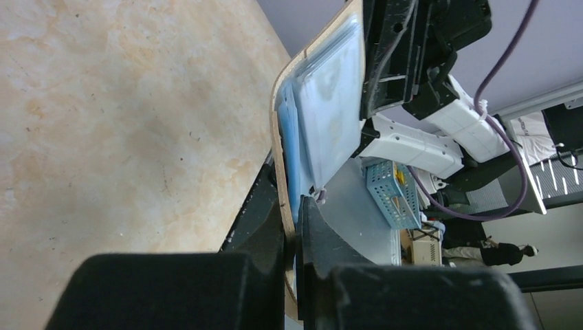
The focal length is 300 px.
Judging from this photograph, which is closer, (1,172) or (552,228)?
(1,172)

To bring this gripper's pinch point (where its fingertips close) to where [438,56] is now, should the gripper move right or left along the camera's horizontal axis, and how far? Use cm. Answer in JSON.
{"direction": "right", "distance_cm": 16.3}

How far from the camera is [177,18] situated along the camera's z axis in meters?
0.393

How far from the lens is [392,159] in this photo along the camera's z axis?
1.653 feet

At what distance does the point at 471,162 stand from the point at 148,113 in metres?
0.496

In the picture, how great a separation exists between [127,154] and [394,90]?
0.828ft

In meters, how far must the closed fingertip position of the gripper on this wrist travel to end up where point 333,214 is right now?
0.465

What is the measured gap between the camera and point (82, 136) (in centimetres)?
24.7

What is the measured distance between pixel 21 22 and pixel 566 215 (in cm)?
542.4

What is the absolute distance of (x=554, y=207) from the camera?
4.044m

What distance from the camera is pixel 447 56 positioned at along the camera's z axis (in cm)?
33.5

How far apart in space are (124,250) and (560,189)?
18.190 feet

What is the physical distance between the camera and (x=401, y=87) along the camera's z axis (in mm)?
264

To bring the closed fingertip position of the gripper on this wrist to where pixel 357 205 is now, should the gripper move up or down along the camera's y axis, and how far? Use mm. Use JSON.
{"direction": "down", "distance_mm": 80}

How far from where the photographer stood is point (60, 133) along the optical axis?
0.233 metres

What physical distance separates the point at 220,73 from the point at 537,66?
2.217ft

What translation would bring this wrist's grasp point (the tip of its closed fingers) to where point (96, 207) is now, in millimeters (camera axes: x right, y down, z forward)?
(-163, 16, 90)

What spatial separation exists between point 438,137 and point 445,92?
0.161 m

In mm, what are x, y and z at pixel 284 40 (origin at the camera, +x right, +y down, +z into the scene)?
(-27, -300, 712)

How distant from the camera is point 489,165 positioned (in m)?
0.492

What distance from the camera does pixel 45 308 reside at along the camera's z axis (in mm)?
30

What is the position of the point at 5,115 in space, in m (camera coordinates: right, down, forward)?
(-0.206, -0.035, 0.208)

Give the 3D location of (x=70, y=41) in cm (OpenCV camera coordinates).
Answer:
(-20.3, -11.1, 26.3)

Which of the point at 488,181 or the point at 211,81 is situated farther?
the point at 488,181

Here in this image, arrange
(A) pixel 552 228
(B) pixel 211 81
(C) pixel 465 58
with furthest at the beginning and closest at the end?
(A) pixel 552 228 → (C) pixel 465 58 → (B) pixel 211 81

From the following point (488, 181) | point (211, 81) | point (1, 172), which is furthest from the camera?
point (488, 181)

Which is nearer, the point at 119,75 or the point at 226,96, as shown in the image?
the point at 119,75
